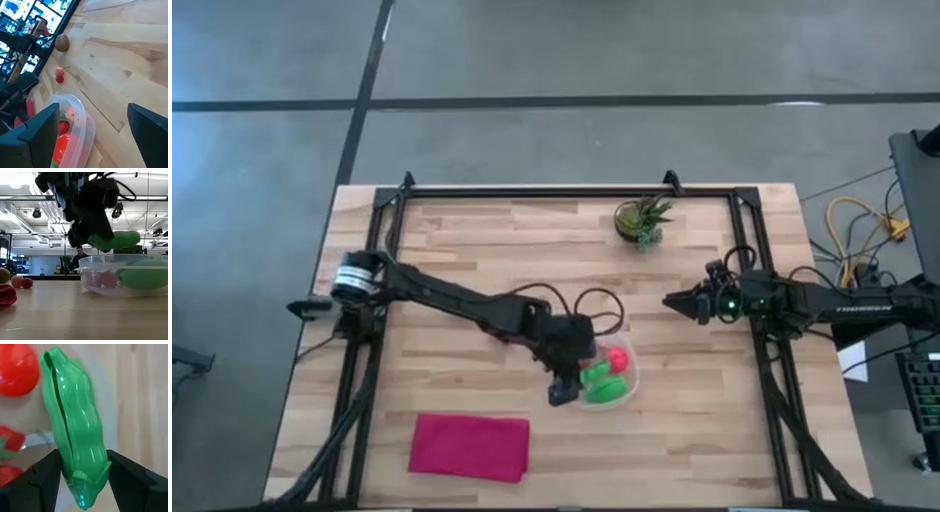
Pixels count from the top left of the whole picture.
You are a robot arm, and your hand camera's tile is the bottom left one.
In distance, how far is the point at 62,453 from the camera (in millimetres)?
96

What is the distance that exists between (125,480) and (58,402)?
58mm

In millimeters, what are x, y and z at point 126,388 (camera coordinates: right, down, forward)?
(76, -73, 284)

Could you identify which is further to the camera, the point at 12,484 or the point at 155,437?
the point at 155,437

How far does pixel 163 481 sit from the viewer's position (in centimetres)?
6.6

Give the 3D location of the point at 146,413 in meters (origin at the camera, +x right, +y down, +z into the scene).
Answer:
(0.116, -0.027, 0.296)

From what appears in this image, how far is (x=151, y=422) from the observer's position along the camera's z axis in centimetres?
29.7

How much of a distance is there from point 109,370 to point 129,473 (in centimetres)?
23.6

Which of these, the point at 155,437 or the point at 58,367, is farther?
the point at 155,437

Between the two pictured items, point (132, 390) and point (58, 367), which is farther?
point (132, 390)

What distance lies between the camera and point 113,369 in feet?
0.911

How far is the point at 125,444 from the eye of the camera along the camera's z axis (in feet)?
0.840

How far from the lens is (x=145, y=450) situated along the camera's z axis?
0.275m

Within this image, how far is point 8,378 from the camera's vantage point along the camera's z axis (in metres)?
0.135

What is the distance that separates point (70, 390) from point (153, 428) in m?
0.248

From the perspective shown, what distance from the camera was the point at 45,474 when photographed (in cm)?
6.6

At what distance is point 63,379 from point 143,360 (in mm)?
288
